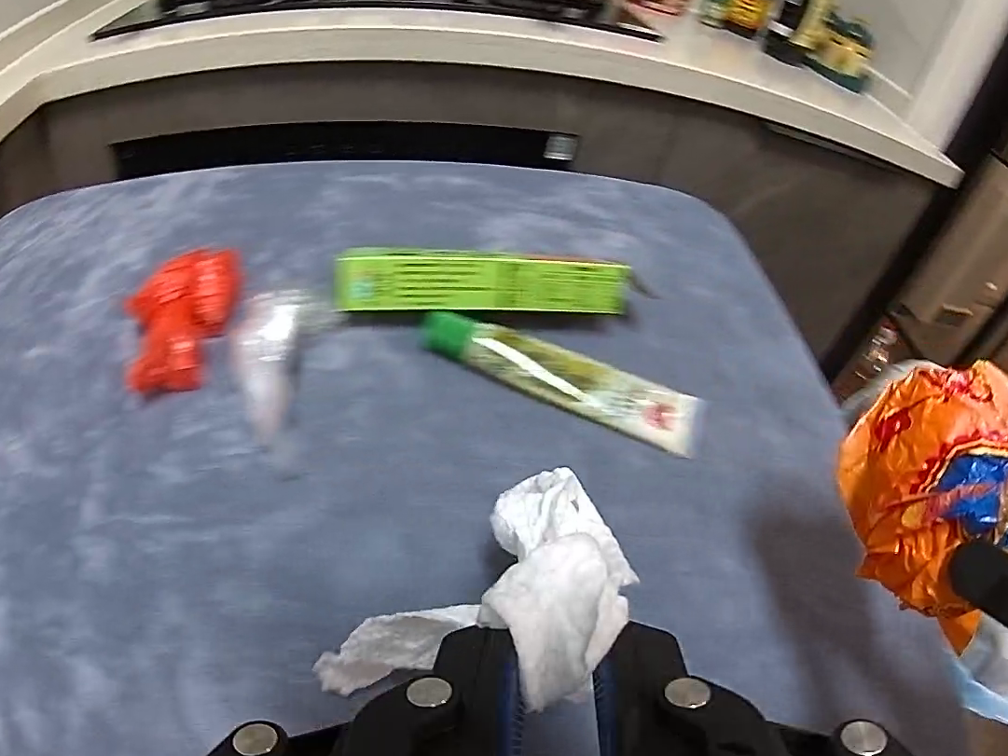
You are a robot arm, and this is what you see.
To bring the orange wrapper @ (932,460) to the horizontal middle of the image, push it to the left.
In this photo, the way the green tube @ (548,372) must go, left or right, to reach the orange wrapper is right.
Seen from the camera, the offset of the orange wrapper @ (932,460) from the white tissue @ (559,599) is 11.7 centimeters to the right, 2.2 centimeters up and 5.0 centimeters forward.
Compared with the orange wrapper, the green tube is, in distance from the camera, farther.
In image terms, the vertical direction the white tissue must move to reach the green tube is up.
